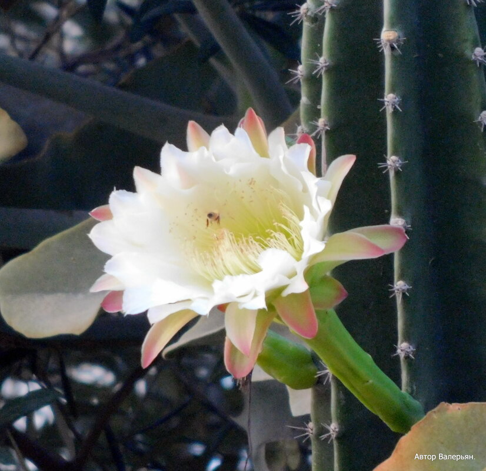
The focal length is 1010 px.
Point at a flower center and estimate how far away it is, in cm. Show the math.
Position in the image: (246, 236)
Edges: (192, 261), (295, 213)
Span in pixels = sqrt((295 - 192)^2 + (261 - 213)^2) = 114 px
Real span ≈ 6.4 cm
Distance from the camera = focal length * real span / span in pixels = 1010 * 6.4 / 114 = 56.7 cm
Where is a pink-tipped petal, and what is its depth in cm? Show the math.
Position in the image: (249, 360)
Edges: (231, 374), (270, 313)
Span in pixels = sqrt((270 - 231)^2 + (374 - 313)^2) = 72 px
Real span ≈ 3.7 cm
Distance from the camera = focal length * real span / span in pixels = 1010 * 3.7 / 72 = 51.9 cm
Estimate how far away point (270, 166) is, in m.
0.54
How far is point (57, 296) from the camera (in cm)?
71.7
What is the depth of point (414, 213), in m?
0.60
